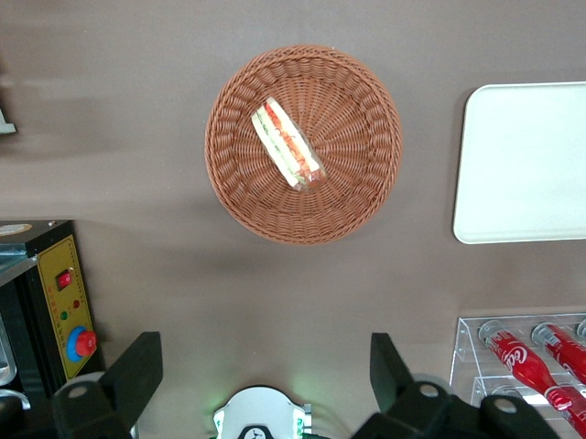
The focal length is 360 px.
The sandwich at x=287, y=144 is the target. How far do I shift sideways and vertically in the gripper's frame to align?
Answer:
3 mm right, 107 mm up
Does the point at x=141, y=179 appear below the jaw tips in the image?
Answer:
No
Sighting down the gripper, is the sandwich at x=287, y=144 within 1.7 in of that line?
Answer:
No
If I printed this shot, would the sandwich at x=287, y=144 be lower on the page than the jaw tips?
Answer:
No
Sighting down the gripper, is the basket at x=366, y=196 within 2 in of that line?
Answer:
No
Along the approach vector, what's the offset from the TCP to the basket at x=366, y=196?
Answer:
420 mm
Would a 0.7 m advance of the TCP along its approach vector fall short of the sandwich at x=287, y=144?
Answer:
No
